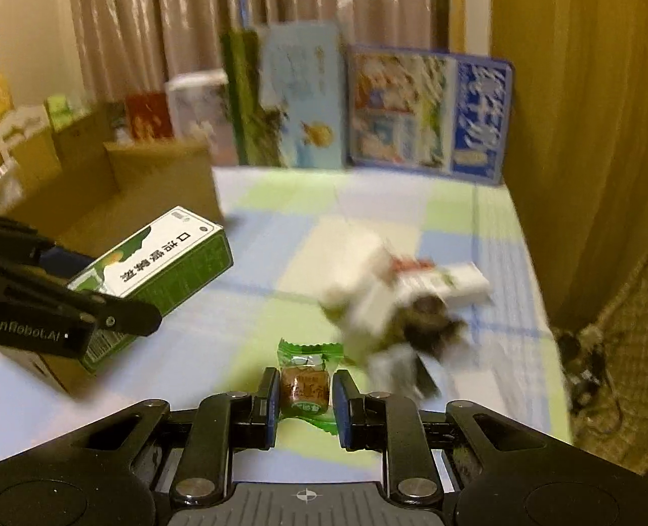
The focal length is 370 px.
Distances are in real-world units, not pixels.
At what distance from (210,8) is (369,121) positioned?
1228mm

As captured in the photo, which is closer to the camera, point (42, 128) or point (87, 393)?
point (87, 393)

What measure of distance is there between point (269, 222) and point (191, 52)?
1.396 meters

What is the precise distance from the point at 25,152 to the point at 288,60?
1119 millimetres

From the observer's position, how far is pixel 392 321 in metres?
0.332

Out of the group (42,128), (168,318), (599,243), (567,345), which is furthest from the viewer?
(42,128)

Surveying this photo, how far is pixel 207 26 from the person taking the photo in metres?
1.384

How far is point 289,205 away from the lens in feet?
1.913

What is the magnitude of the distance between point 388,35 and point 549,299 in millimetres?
1146

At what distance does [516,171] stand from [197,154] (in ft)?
2.004

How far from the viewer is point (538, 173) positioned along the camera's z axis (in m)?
0.684

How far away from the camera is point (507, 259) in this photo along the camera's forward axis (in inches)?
17.90

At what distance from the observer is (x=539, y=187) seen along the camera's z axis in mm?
700

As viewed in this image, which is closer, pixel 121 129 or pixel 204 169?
pixel 204 169

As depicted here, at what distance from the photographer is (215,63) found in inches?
58.92

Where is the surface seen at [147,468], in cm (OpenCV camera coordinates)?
(-3.6, 4.2, 6.3)

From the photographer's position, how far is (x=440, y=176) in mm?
655

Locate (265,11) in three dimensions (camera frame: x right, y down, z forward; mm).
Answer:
(-226, -1040, 1295)

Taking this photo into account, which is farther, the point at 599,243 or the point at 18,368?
the point at 599,243

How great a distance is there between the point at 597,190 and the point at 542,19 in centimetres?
38.0

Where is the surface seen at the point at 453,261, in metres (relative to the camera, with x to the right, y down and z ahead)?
(0.162, -0.003, 0.456)

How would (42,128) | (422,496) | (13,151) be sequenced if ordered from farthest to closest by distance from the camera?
1. (42,128)
2. (13,151)
3. (422,496)

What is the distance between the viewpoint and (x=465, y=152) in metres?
0.615
